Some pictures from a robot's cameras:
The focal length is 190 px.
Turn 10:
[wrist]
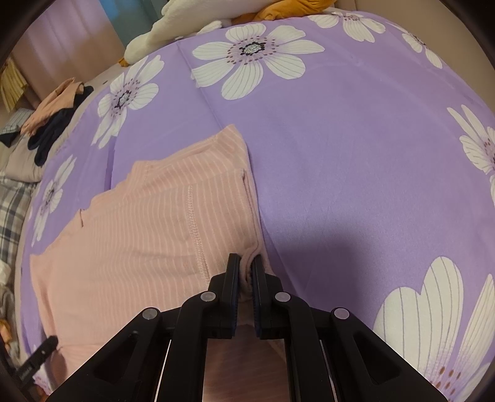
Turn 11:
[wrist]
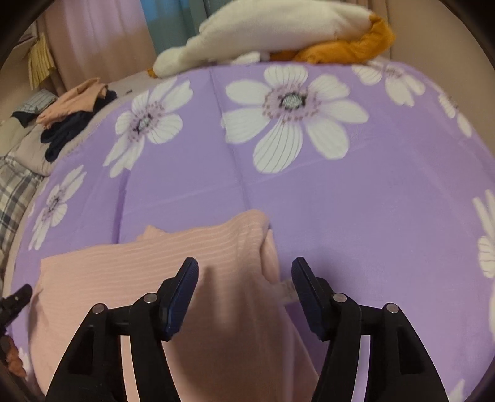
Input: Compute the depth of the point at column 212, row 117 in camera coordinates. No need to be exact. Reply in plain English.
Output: The camera is 27 centimeters from the point at column 212, row 117.
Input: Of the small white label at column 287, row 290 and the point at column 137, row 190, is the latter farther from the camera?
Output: yes
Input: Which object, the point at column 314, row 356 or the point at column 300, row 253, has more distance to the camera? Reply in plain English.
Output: My answer is the point at column 300, row 253.
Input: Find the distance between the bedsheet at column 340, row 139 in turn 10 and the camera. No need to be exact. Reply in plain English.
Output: The camera is 14 centimeters from the bedsheet at column 340, row 139 in turn 10.
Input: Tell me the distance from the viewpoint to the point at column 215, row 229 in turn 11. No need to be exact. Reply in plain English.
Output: I'd say 18 centimeters.
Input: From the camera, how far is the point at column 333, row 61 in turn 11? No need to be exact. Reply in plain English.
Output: I'd estimate 29 centimeters.
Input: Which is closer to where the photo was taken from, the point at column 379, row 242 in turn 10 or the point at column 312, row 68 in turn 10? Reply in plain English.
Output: It looks like the point at column 379, row 242 in turn 10 is nearer.
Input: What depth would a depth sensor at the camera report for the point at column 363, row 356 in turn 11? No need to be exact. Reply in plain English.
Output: It's roughly 9 centimeters from the lens.
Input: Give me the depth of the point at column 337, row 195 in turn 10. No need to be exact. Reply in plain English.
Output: 12 centimeters.
